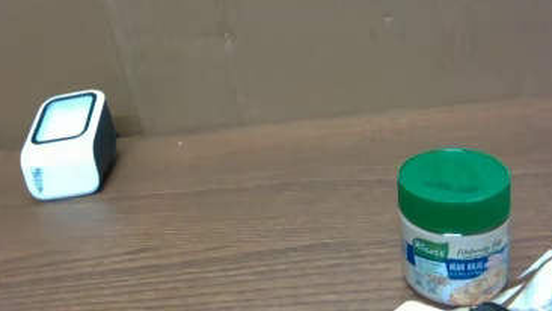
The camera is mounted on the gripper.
1. Report the depth value at the spot at pixel (379,56). Give it in metres.
about 0.587 m
2. Measure the straight-line distance from the spot at pixel (281,50) to the spot at pixel (370,46). Give it in metres.
about 0.105 m
3. From this vantage point, how far off is the spot at pixel (56,234)? Give it in metres.
about 0.484 m
4. How far back from the lens is the spot at pixel (370,46)? Give it in metres.
about 0.581 m
